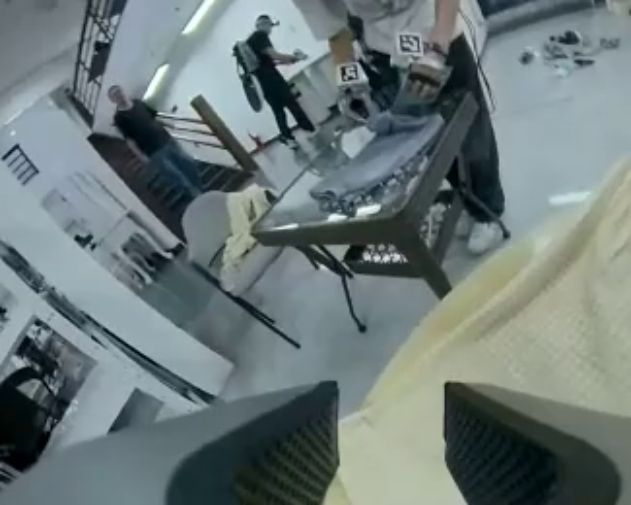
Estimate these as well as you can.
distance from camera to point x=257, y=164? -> In this image, the depth of point x=257, y=164 is roughly 4.38 m.
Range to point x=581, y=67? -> The range from the camera to point x=581, y=67 is 1.50 m.
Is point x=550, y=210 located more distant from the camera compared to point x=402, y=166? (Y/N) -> Y.
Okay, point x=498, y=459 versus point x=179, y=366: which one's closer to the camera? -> Looking at point x=498, y=459 and point x=179, y=366, what sits nearer the lens is point x=498, y=459.
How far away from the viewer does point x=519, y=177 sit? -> The camera is separated from point x=519, y=177 by 1.29 m.
